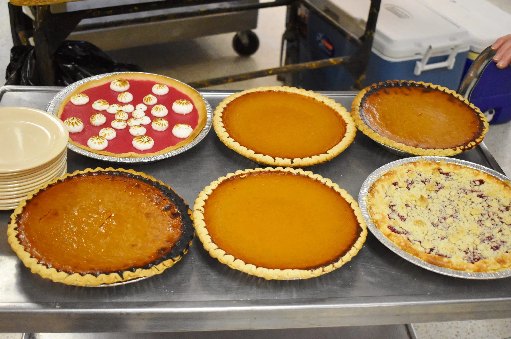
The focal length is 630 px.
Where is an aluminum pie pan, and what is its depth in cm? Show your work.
Location: (118, 159)
Edge pixels: (47, 107), (201, 139)
Apparent size = √((201 − 47)² + (139 − 107)²) = 157 px
Physical size ≈ 27.7 cm
Depth = focal length × physical size / apparent size = 630 × 27.7 / 157 = 111.2 cm
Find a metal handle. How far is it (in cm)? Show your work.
Location: (475, 72)
Edge pixels: (461, 95), (491, 46)
Apparent size = √((491 − 461)² + (95 − 46)²) = 57 px
Physical size ≈ 10.9 cm
Depth = focal length × physical size / apparent size = 630 × 10.9 / 57 = 120.5 cm
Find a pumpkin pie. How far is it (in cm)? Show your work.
Location: (100, 227)
Edge pixels: (7, 233), (191, 223)
Apparent size = √((191 − 7)² + (233 − 223)²) = 184 px
Physical size ≈ 27.5 cm
Depth = focal length × physical size / apparent size = 630 × 27.5 / 184 = 94.2 cm
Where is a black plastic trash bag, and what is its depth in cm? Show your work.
Location: (64, 64)
Edge pixels: (7, 67), (140, 67)
Apparent size = 140 − 7 = 133 px
Physical size ≈ 31.4 cm
Depth = focal length × physical size / apparent size = 630 × 31.4 / 133 = 148.7 cm
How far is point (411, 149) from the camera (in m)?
1.117
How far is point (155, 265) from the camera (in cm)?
89.9
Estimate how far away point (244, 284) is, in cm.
92.7
